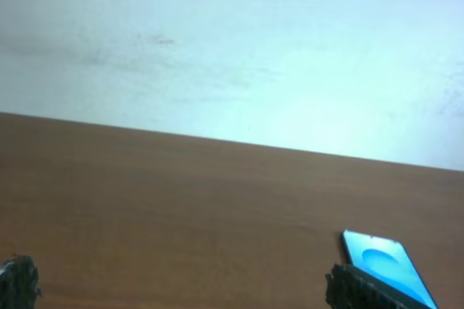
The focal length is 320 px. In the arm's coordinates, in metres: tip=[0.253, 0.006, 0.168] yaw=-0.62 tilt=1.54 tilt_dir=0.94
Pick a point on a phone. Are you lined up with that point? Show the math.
Phone: at (377, 254)
Spot straight below the gripper: below the picture
Error right in the picture ~ 0.252 m
Error up in the picture ~ 0.220 m
Picture right, in the arm's axes = (cos(yaw), sin(yaw)) = (cos(-0.62), sin(-0.62)) = (0.814, -0.581)
Picture up, in the arm's axes = (-sin(yaw), cos(yaw)) = (0.581, 0.814)
Move = error right * picture right + error up * picture up = 0.252 * (0.814, -0.581) + 0.220 * (0.581, 0.814) = (0.333, 0.033) m
Target = tip + move = (0.253, 0.006) + (0.333, 0.033) = (0.586, 0.039) m
Distance to move = sqrt(0.333**2 + 0.033**2) = 0.335 m
Lined up (within 0.02 m)? 0.335 >= 0.02, so no
